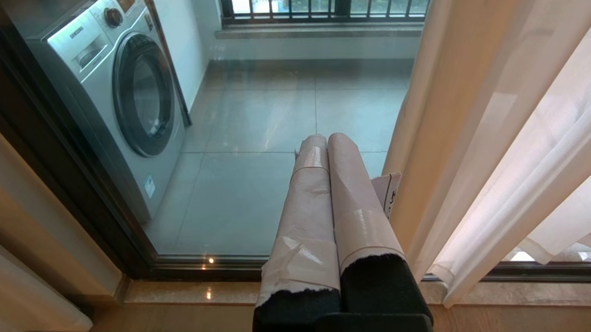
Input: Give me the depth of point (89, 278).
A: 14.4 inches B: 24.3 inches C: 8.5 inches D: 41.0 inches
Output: D
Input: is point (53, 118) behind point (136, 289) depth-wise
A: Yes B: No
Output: B
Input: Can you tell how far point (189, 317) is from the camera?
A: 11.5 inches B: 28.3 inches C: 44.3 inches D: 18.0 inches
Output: C
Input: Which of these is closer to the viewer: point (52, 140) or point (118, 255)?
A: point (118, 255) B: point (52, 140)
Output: B
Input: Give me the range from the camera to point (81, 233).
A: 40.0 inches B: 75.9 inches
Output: A
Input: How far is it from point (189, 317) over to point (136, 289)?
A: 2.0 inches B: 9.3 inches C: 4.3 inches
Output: B
